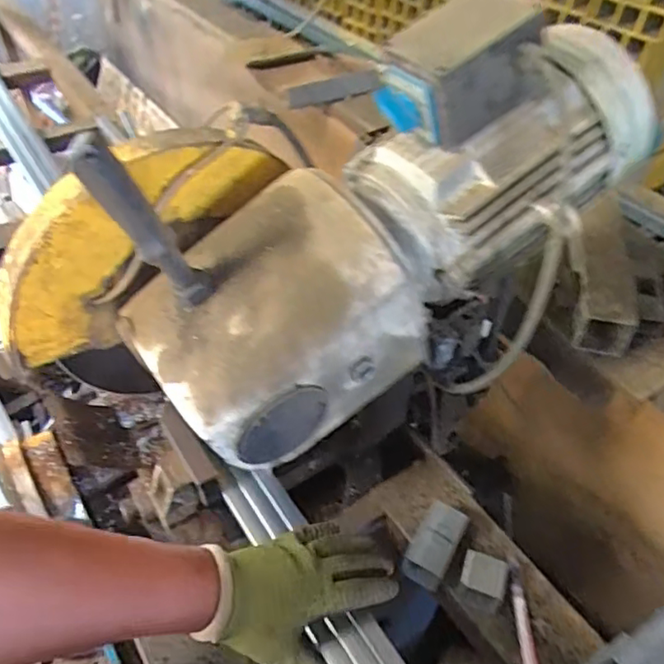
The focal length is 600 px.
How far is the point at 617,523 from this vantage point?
4.205 ft

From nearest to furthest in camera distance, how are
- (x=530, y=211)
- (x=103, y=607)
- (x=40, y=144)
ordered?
(x=103, y=607), (x=530, y=211), (x=40, y=144)

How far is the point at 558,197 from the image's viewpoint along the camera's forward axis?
60.4 centimetres

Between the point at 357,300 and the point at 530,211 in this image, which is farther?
the point at 530,211

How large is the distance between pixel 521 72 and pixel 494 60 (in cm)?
4.3

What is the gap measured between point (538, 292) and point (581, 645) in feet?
1.233

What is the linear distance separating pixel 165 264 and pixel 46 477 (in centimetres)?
35.6

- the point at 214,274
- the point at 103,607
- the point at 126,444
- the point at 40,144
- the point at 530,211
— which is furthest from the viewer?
the point at 40,144

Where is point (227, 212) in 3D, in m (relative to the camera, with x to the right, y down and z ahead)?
(-0.107, -0.123, 0.612)

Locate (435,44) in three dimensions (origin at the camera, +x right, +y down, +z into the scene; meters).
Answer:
(0.114, -0.317, 0.657)

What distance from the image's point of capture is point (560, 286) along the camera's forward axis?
1.013 metres

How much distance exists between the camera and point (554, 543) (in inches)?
54.35

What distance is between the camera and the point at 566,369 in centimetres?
100.8

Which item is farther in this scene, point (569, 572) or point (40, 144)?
point (569, 572)

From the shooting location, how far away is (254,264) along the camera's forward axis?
0.515 meters

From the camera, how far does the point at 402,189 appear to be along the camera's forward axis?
577 millimetres

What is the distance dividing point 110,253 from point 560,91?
1.500ft

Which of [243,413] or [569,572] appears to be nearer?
[243,413]

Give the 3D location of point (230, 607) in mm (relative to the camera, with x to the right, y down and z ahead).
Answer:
(-87, 235, 509)

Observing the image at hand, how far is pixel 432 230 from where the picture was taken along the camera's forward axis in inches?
22.20

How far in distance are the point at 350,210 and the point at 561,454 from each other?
3.322ft

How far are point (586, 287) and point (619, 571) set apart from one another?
2.379ft

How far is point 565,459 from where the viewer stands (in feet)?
4.281
